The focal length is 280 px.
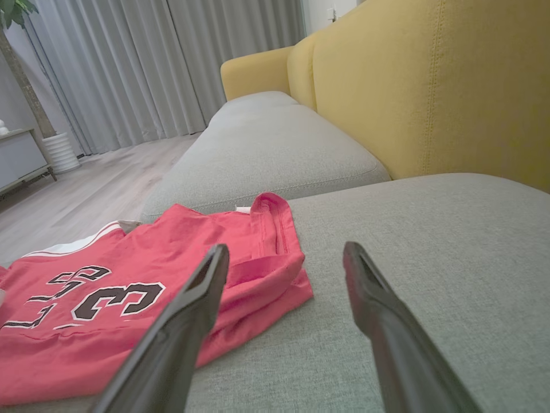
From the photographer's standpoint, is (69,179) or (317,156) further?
(69,179)

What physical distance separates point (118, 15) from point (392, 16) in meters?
3.565

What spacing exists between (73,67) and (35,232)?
99.90 inches

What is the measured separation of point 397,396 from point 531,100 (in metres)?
0.615

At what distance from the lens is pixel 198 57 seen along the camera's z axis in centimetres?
328.8

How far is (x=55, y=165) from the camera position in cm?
279.9

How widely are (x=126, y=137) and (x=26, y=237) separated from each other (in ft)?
7.697

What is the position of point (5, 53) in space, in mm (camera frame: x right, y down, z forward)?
(-2391, -1359, 2535)

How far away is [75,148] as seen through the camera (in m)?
3.525

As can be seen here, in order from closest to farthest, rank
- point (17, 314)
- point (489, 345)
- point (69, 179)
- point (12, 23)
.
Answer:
point (489, 345) → point (17, 314) → point (69, 179) → point (12, 23)

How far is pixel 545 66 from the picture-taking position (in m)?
0.442

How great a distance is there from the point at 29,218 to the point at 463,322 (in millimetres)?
2392

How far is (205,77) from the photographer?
3373 mm

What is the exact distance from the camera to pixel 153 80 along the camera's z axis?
3.347 meters

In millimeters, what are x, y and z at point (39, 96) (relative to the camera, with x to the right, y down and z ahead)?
(-2504, -1169, 3072)

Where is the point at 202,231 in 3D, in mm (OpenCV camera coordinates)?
(-87, 30, 340)

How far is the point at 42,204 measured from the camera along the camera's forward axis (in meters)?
2.071

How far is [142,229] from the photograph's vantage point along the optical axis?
35.9cm

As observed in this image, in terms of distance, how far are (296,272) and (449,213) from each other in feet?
0.679

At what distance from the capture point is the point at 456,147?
1.649 ft

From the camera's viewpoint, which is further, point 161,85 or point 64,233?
point 161,85

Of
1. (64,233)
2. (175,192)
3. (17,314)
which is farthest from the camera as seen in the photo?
(64,233)

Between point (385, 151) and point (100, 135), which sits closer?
point (385, 151)
